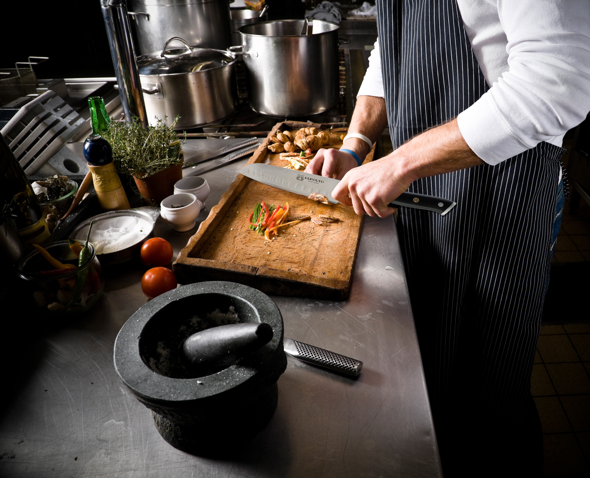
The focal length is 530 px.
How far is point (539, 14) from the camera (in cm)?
67.1
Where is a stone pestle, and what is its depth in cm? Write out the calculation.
Location: (222, 346)
Opposite edges: (181, 359), (272, 329)
Span in pixels = √((272 − 181)² + (359 − 329)²) = 96 px
True span ≈ 10.9 cm
Distance from the camera = focal length × true span ÷ span in pixels = 530 × 10.9 ÷ 96 = 60.2 cm
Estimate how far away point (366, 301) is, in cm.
79.4
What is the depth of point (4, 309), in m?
0.74
